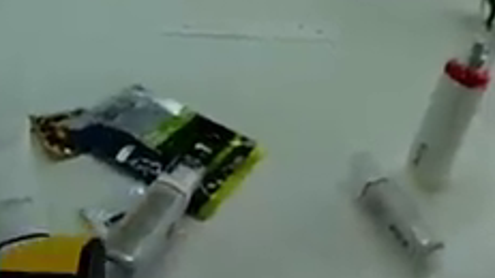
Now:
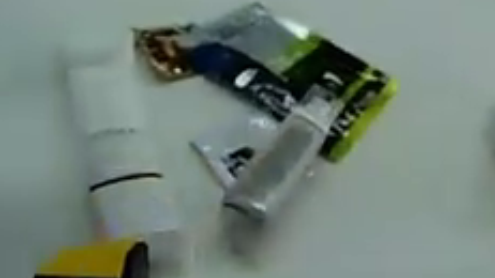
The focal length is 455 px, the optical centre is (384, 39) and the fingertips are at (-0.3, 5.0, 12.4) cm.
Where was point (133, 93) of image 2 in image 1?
[31, 170]
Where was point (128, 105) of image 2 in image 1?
[26, 180]
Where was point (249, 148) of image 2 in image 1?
[124, 212]
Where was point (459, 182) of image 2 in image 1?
[323, 232]
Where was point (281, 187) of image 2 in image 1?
[146, 241]
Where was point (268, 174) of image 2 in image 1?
[136, 231]
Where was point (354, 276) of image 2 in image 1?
out of view
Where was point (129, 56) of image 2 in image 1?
[27, 140]
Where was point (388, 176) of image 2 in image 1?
[255, 232]
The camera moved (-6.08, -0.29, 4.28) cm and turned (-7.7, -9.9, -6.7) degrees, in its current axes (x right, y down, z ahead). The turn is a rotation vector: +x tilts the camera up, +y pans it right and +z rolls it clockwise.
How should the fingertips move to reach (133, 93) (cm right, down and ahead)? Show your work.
Same point in image 1: (31, 170)
Lens distortion: too large to triangulate
Depth by eye ≈ 25.2 cm
Right of the camera ≈ -15.6 cm
Down from the camera ≈ 3.3 cm
Offset = (right, down, depth) − fingertips = (-15.6, 3.3, 25.2) − (-0.3, 5.0, 12.4) = (-15.3, -1.7, 12.8) cm
Would the fingertips close on that exact spot? no
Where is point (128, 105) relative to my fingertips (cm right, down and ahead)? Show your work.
Same point in image 1: (26, 180)
Lens distortion: too large to triangulate
Depth by eye ≈ 23.9 cm
Right of the camera ≈ -15.3 cm
Down from the camera ≈ 3.9 cm
Offset = (right, down, depth) − fingertips = (-15.3, 3.9, 23.9) − (-0.3, 5.0, 12.4) = (-15.0, -1.1, 11.5) cm
Would the fingertips close on that exact spot? no
